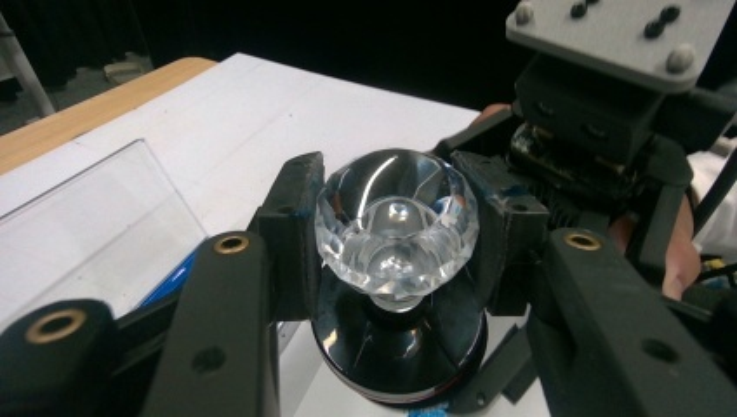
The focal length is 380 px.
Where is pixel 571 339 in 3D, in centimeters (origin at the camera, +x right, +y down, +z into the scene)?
(3.9, 2.5, 7.1)

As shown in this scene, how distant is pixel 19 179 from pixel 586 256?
434 millimetres

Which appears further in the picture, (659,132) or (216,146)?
(216,146)

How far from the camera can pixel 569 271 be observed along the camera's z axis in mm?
68

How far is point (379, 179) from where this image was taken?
99 mm

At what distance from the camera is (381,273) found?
0.280ft

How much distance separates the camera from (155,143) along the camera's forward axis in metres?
0.389

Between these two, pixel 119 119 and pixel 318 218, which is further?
pixel 119 119

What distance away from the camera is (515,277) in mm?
86

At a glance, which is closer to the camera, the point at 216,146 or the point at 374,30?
the point at 216,146

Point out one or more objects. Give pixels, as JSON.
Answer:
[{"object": "clear crystal knob", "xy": [397, 228]}]

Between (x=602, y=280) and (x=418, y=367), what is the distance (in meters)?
0.063

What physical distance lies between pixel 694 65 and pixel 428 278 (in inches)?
3.20

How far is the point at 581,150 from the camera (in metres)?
0.141

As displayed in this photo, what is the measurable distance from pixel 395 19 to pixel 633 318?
31.02 inches

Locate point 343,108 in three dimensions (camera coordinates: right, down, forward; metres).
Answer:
(-0.030, -0.127, 0.479)

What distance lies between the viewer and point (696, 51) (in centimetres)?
9.0

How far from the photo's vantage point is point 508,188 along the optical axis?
0.091 meters
